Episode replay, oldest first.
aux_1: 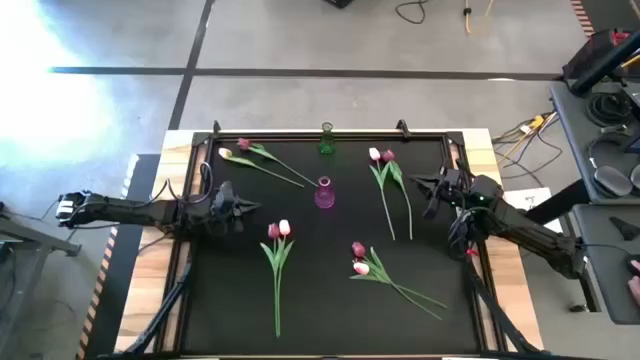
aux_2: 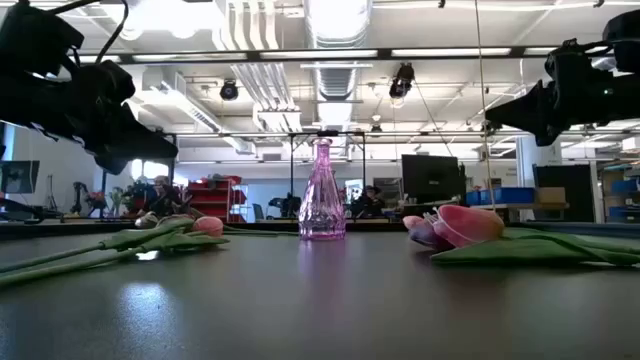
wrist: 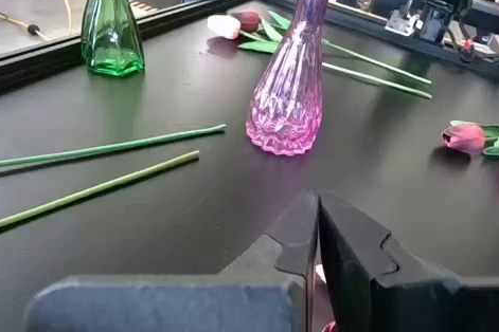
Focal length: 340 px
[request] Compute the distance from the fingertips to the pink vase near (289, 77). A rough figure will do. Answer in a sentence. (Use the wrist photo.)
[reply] I'd put it at 20 cm.
